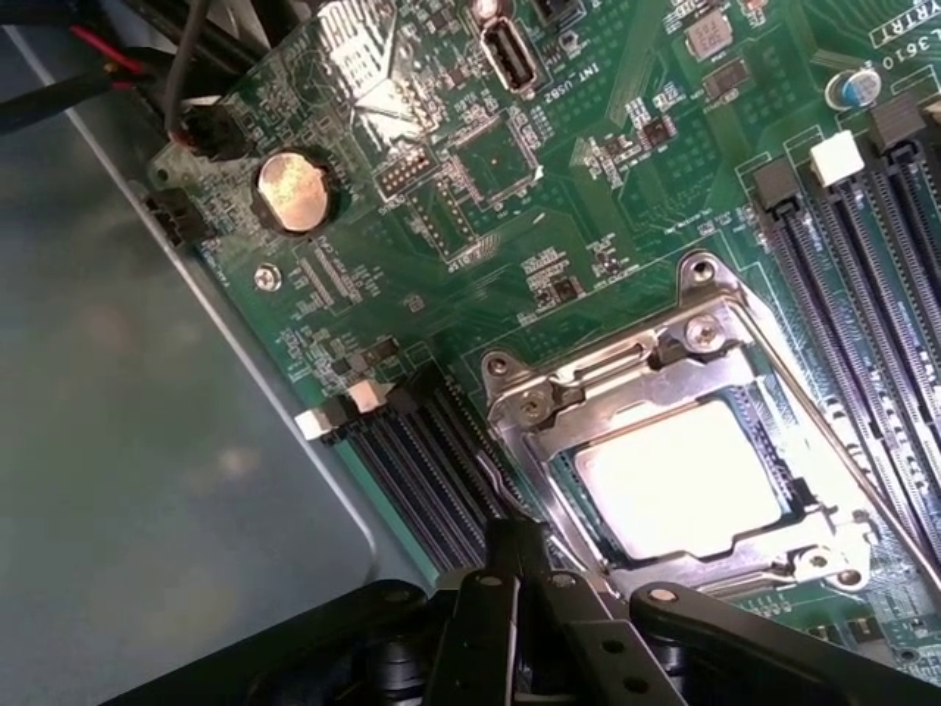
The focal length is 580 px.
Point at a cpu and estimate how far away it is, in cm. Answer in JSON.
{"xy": [680, 478], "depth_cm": 14.9}
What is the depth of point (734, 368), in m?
0.13
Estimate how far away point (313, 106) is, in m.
0.14
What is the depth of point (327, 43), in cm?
13.7
